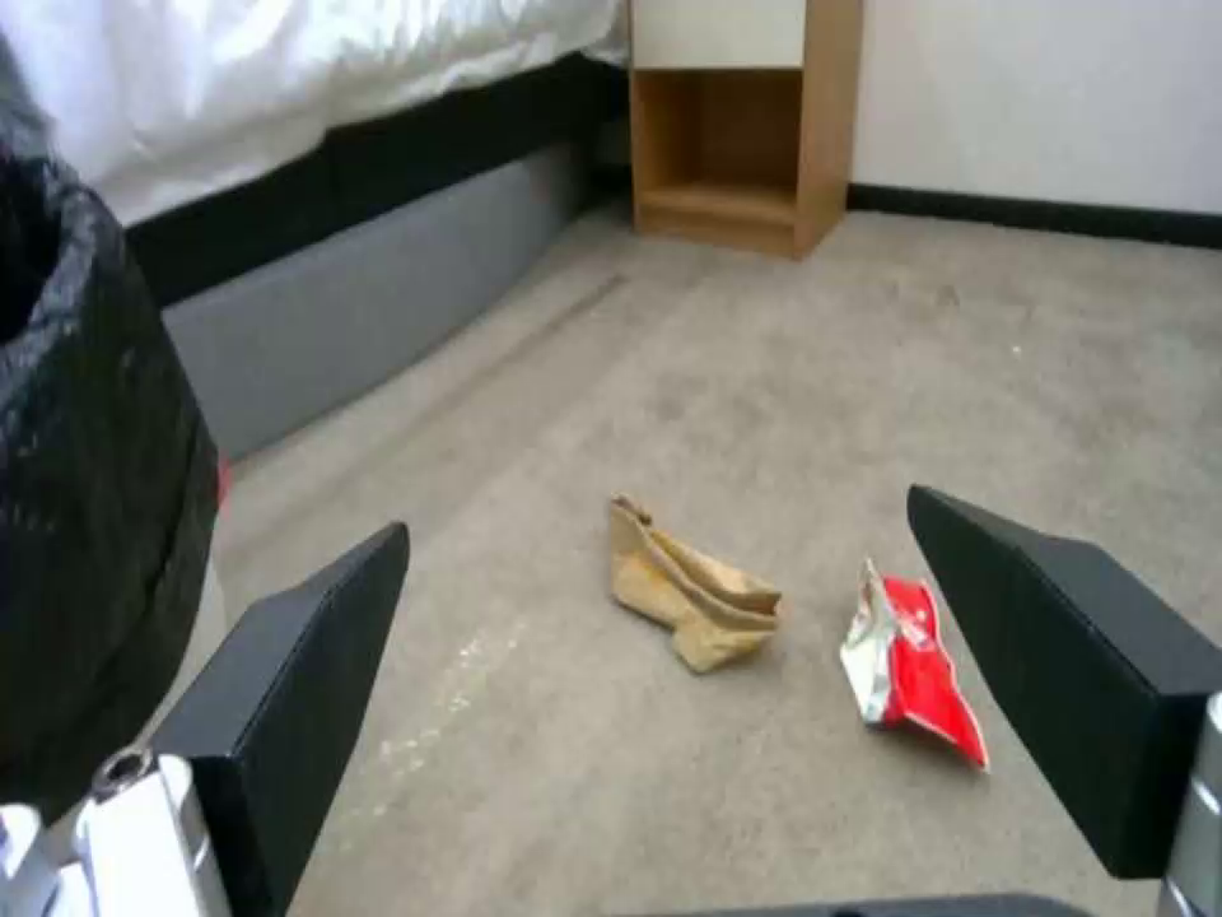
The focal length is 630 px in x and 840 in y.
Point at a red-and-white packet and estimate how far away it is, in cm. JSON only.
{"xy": [892, 653], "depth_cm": 47.4}
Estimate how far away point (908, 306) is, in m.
1.066
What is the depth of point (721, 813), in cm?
45.4
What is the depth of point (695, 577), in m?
0.579
